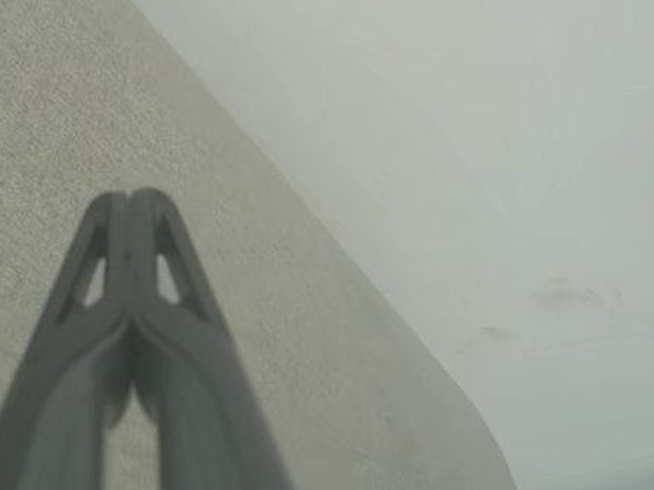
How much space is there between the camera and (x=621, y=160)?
0.79 meters

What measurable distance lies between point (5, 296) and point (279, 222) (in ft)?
0.74

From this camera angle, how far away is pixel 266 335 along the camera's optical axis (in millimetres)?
344

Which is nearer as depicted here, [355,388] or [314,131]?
[355,388]

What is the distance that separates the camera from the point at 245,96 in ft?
2.28

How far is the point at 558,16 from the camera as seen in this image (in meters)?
0.67

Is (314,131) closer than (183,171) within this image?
No

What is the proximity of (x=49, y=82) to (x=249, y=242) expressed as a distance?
142 mm

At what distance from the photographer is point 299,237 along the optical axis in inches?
17.20

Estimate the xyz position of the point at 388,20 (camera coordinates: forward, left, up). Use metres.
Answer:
(0.656, -0.057, 0.207)

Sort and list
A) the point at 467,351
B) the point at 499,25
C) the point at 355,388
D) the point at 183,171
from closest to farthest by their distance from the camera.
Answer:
the point at 183,171, the point at 355,388, the point at 499,25, the point at 467,351

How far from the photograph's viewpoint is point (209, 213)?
0.34 m

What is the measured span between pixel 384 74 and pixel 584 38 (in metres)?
0.18

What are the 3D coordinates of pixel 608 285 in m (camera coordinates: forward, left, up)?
(0.922, -0.322, -0.043)

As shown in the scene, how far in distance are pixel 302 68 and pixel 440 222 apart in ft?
0.84

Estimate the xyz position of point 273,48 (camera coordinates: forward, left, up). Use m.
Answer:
(0.662, 0.048, 0.188)

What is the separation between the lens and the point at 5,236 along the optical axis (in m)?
0.21

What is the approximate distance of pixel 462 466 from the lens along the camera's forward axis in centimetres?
54.0

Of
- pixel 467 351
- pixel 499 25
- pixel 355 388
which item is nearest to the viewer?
pixel 355 388

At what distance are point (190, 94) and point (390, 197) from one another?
44.8cm

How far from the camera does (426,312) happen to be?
938 mm

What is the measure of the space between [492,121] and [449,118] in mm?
43

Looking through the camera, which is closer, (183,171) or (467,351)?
(183,171)
